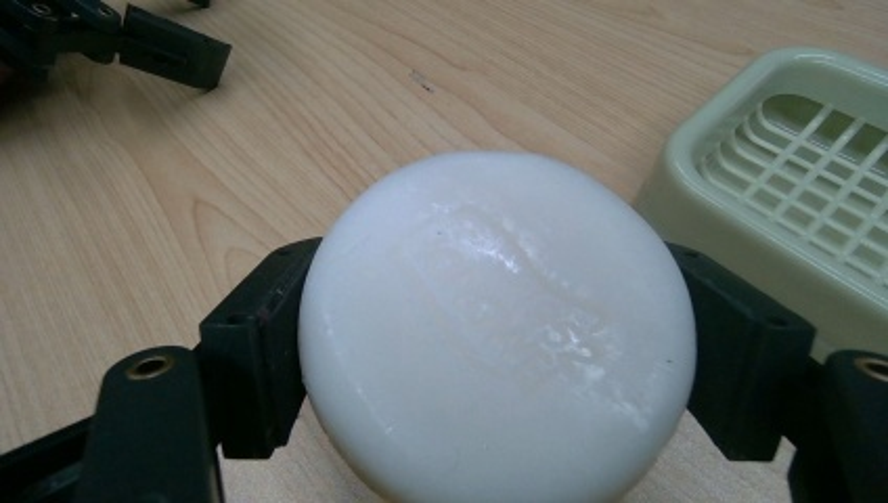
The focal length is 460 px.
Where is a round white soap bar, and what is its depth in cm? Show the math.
Location: (497, 319)
Edge pixels: (300, 327), (692, 327)
Apparent size = 692 - 300 = 392 px
Actual size ~ 6.2 cm
Distance = focal length * actual size / apparent size = 460 * 6.2 / 392 = 7.3 cm
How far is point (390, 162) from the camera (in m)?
0.181
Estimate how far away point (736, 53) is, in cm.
20.1
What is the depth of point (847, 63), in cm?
14.6
